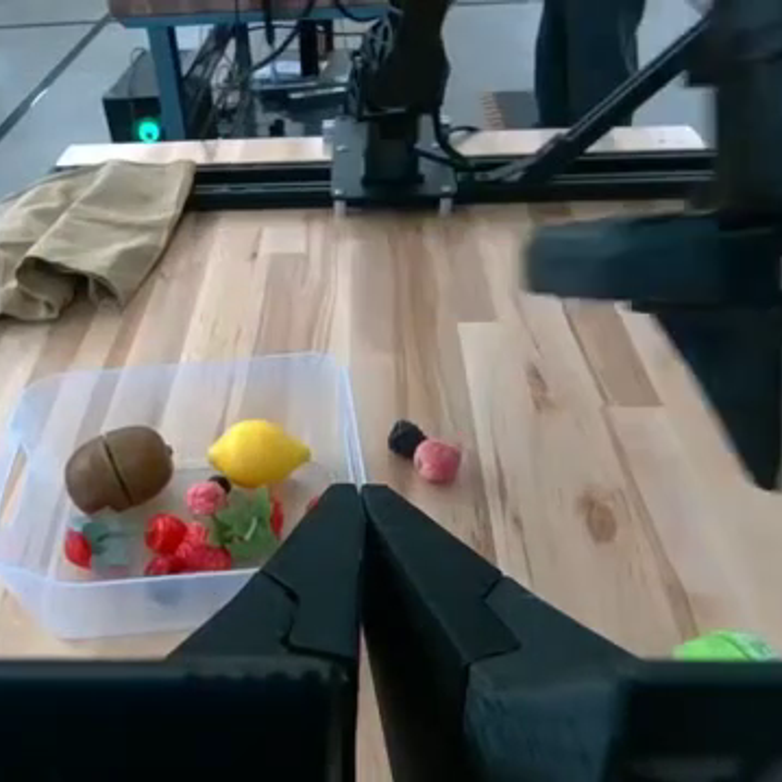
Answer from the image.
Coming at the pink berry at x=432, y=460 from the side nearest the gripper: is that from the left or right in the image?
left
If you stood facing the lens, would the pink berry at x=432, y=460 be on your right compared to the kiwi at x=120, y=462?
no
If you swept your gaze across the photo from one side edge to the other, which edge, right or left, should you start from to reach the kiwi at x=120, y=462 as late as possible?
right
